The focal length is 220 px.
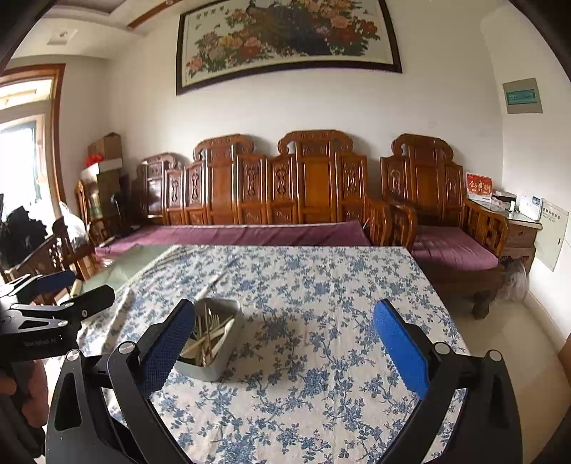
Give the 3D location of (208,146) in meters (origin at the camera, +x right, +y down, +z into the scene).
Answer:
(-0.587, -0.733, 1.533)

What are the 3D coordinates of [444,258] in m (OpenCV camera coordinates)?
(0.773, 0.085, 0.855)

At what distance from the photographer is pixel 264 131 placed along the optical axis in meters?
1.47

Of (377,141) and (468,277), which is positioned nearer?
(468,277)

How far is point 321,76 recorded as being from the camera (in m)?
1.23

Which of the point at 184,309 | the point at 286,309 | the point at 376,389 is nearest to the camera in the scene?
the point at 184,309

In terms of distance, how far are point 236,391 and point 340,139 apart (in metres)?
1.48

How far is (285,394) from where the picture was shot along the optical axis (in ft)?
1.07

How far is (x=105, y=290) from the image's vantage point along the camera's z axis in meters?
0.13

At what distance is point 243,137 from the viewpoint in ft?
4.82

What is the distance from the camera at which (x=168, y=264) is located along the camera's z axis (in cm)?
82.0

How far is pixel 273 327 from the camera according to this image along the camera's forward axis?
49.5cm

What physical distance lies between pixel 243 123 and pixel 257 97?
0.23 metres

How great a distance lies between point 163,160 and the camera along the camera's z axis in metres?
1.64

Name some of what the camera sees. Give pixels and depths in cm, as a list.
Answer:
- metal tin (221,361): 36.9 cm
- flowered cloth (339,286): 63.2 cm

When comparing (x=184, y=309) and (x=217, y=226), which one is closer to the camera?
(x=184, y=309)

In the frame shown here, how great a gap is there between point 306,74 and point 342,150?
63.6 centimetres

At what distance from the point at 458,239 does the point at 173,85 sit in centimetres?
247.7
